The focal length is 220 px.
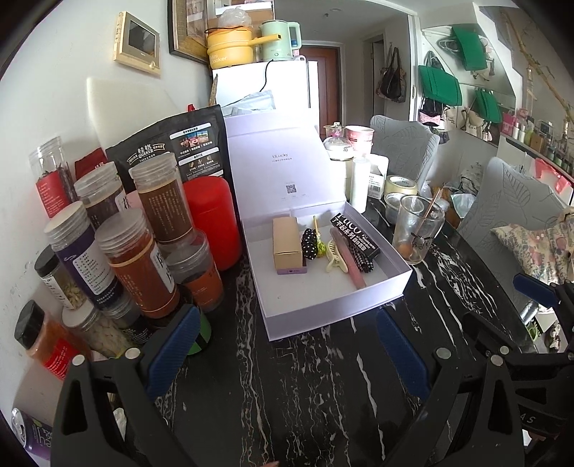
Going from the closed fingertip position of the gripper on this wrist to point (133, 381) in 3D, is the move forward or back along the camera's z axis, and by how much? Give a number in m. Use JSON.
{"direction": "back", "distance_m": 0.080}

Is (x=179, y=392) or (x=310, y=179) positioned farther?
(x=310, y=179)

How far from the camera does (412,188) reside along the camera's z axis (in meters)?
0.522

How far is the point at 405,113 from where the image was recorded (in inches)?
63.73

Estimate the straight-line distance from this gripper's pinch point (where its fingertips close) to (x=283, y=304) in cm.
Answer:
20.3

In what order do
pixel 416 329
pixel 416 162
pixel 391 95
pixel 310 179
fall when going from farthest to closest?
pixel 391 95
pixel 416 162
pixel 310 179
pixel 416 329

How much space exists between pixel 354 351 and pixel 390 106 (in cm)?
258.1

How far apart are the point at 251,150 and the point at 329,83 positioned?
3.771 meters

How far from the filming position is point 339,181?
50.8 centimetres

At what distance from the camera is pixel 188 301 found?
243mm

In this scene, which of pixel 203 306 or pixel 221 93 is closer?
pixel 203 306

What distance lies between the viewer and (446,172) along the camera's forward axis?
1.828 m

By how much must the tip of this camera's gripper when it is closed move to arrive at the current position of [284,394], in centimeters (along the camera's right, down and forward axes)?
(-0.1, 14.6, 8.9)

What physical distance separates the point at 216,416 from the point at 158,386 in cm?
20.3

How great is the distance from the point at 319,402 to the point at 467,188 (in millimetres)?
2151

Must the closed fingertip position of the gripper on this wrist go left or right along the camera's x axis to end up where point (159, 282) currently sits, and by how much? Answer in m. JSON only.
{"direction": "left", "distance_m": 0.134}

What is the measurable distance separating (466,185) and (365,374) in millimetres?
2095

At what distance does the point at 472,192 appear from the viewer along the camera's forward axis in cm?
141.1

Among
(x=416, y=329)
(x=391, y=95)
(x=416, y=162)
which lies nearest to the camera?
(x=416, y=329)

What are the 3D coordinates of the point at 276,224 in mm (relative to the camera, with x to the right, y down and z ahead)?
(-16, -33, 392)

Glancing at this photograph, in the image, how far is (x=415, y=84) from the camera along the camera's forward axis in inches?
51.55

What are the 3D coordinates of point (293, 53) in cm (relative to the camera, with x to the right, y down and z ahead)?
(3.8, -95.6, 80.7)

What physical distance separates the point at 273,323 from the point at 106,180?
10.13 inches

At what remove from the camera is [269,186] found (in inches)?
17.23

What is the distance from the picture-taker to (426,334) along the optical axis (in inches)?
10.14

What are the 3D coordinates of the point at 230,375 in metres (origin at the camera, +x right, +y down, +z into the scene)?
(-0.071, 0.169, 0.240)

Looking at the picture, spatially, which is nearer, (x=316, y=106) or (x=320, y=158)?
(x=320, y=158)
